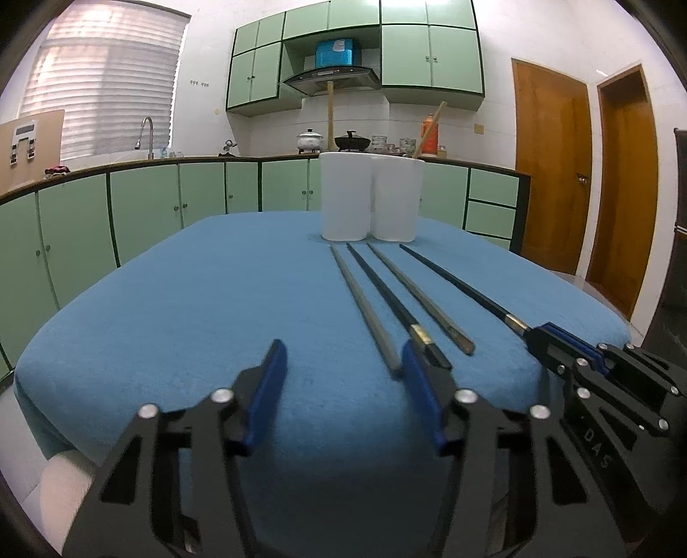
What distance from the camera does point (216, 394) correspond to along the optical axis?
2.90 inches

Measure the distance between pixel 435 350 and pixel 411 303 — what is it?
0.07 metres

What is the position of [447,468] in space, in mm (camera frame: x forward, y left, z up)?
(74, -37, -68)

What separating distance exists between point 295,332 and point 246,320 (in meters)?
0.04

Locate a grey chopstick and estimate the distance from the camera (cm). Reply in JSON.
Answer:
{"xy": [364, 313], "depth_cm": 17.1}

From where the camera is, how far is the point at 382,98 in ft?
6.59

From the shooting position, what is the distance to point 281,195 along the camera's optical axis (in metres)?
2.10

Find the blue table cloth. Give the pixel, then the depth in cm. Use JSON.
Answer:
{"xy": [193, 309], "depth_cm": 17.1}

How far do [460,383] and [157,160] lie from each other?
167.5cm

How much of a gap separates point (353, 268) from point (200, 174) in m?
1.70

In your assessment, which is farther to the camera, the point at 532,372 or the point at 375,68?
the point at 375,68

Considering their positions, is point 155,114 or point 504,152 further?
point 504,152

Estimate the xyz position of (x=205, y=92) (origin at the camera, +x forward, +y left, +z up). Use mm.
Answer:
(1729, 1311, 1792)

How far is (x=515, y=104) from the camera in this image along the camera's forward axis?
5.282 feet

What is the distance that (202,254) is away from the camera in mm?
296

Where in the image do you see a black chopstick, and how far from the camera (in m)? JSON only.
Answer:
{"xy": [395, 300], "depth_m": 0.187}

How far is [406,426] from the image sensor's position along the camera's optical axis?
93 mm

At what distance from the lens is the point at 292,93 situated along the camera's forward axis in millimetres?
2018

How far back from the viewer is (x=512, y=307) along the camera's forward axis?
0.626 feet

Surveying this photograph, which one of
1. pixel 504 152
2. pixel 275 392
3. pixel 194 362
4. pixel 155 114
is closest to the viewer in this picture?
pixel 275 392
